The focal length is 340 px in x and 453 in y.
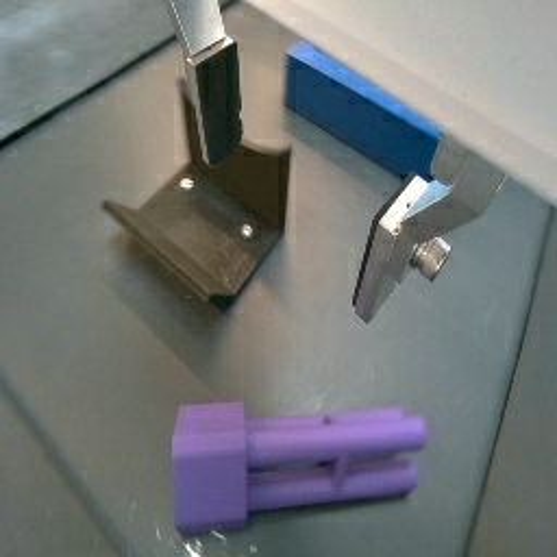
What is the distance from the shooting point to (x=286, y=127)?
1.316ft

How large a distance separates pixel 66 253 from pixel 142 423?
0.481ft

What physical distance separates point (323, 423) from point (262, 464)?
1.65 inches

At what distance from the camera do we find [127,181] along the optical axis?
0.347 meters

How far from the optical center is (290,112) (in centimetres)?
41.5

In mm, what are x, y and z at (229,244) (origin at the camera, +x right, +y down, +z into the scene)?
(-38, -23, 305)

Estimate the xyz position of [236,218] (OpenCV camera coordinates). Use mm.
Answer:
(-34, -42, 320)

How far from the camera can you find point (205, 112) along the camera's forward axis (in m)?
0.152

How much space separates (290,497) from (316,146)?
0.923ft

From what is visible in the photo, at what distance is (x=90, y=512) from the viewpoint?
211 millimetres

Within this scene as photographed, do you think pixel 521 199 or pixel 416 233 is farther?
pixel 521 199

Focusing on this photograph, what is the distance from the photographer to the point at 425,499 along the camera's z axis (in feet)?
0.733

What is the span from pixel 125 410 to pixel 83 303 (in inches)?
3.31

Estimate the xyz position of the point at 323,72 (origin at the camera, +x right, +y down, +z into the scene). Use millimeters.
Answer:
(55, -167, 365)

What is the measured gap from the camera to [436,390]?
10.18 inches

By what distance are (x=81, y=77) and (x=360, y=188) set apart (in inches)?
13.50

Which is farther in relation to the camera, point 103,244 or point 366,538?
point 103,244

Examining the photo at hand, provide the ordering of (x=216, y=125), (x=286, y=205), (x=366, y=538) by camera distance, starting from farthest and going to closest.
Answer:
(x=286, y=205)
(x=366, y=538)
(x=216, y=125)

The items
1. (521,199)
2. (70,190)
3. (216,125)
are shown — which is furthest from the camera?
(521,199)

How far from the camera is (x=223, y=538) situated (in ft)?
0.683

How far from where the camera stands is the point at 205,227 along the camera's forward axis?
313mm

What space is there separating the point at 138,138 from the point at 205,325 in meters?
0.204

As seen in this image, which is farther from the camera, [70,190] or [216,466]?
[70,190]
